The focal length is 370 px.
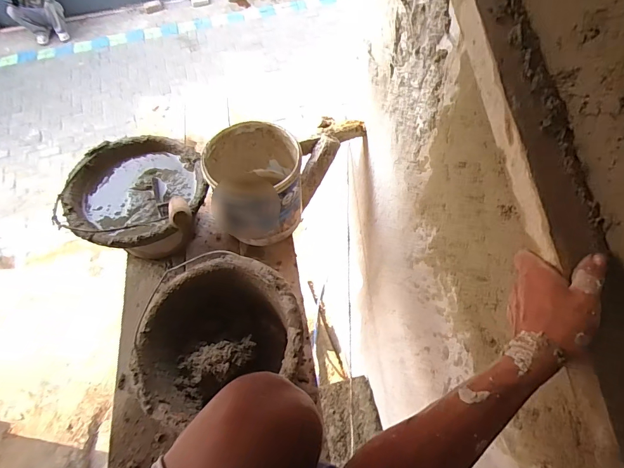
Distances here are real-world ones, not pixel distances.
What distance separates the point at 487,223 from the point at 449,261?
16.8 cm

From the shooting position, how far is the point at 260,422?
0.296 meters

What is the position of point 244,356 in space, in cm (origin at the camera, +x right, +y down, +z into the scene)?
(-11.1, 20.0, 61.3)

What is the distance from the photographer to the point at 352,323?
80.72 inches

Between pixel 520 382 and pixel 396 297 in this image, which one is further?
pixel 396 297

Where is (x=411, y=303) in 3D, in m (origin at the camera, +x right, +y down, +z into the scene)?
(0.265, 0.185, 0.998)

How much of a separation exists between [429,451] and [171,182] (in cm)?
62.3

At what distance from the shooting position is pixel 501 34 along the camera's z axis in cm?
41.2

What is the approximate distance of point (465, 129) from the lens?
0.583 m

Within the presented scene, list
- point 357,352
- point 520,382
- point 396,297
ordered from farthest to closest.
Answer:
point 357,352 → point 396,297 → point 520,382

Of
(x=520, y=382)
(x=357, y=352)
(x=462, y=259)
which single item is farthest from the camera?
(x=357, y=352)

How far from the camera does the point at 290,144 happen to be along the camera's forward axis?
0.742 m

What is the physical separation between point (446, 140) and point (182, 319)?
539 millimetres

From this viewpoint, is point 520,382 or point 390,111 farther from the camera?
point 390,111

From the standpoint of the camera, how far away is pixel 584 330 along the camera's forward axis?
1.078ft

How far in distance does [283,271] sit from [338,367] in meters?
1.925

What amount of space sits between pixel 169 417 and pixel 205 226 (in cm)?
40.4

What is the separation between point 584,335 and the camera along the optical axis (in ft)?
1.076

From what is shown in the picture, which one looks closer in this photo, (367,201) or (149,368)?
(149,368)

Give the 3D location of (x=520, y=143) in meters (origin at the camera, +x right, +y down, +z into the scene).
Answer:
(0.220, -0.096, 0.393)

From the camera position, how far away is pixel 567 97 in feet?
1.283

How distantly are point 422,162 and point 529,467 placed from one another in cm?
55.4

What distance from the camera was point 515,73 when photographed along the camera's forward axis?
1.328 ft
